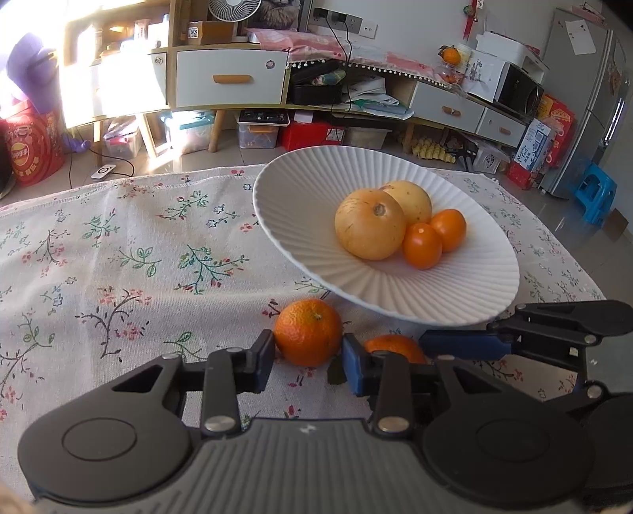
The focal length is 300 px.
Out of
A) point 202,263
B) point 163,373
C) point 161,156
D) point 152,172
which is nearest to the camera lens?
point 163,373

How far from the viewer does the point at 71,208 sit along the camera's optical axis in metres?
0.209

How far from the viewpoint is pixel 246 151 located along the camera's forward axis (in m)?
1.020

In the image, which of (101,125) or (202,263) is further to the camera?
(101,125)

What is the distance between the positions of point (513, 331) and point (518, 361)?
0.079 m

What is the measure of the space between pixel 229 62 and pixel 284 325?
924mm

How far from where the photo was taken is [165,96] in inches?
29.23

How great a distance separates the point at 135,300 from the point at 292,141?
1009 millimetres

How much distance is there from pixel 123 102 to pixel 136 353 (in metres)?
0.945

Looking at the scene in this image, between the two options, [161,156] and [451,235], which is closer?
[451,235]

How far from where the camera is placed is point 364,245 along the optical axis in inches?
7.55

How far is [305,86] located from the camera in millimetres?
863

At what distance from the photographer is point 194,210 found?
238mm

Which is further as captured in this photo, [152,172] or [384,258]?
[152,172]

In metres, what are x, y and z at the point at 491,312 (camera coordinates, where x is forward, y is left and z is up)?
(0.144, -0.106, -0.024)

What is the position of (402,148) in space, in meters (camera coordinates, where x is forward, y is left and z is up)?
(1.295, -0.461, 0.596)

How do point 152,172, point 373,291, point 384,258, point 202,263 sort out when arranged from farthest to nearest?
point 152,172 → point 384,258 → point 202,263 → point 373,291

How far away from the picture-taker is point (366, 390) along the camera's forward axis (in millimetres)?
99

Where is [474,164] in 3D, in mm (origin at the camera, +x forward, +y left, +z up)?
(1352, -916, 581)

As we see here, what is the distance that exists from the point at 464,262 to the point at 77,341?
0.278m

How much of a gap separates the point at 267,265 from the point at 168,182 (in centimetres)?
14.9

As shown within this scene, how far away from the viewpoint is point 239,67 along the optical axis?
75.3 centimetres

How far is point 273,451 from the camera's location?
49 millimetres
